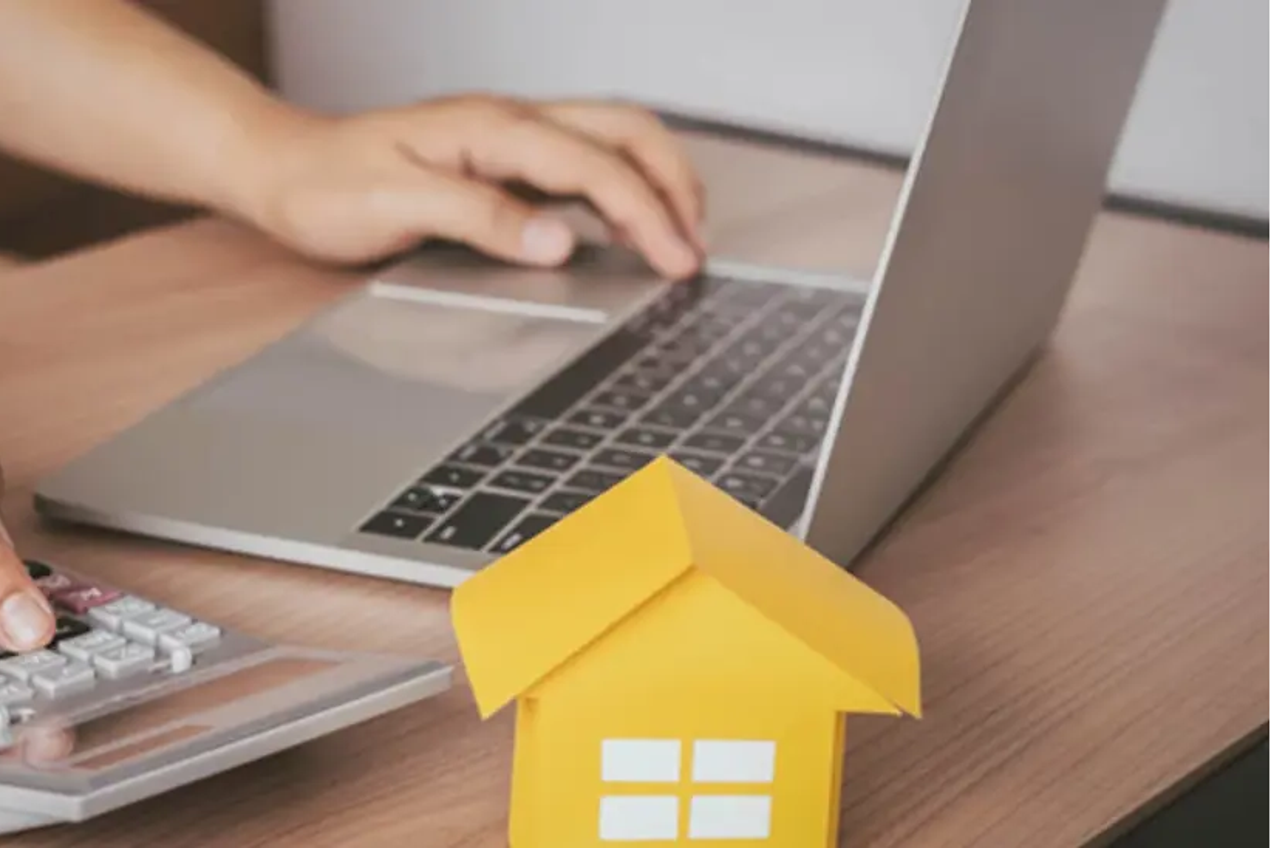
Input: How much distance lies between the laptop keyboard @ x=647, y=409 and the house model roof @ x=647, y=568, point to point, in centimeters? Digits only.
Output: 31.3
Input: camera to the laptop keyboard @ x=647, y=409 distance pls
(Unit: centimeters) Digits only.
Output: 111.9
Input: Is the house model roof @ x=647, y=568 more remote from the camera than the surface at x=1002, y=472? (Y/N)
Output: N
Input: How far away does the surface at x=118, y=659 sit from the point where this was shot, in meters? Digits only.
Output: 0.905
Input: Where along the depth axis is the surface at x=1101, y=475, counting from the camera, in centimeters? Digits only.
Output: 111.1
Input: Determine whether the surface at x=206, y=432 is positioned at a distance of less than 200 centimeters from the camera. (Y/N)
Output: Y
